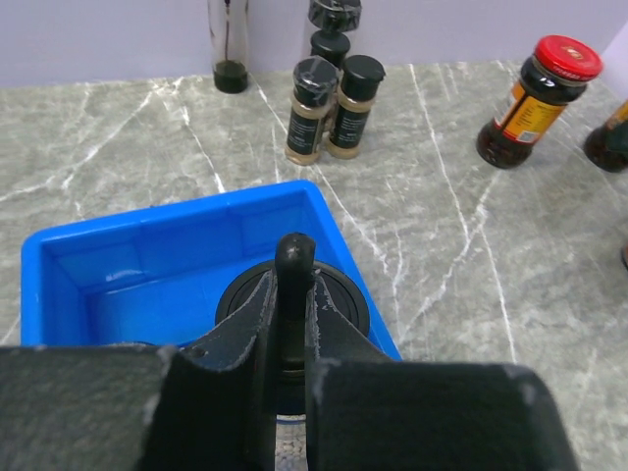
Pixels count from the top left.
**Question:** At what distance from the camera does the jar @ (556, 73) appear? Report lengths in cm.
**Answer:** 36.6 cm, roughly.

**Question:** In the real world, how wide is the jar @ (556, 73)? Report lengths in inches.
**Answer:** 2.2 in, roughly.

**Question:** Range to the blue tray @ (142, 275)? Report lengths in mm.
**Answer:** I'd estimate 307 mm.

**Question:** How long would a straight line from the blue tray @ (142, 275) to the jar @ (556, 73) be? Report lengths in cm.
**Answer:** 42.1 cm or so.

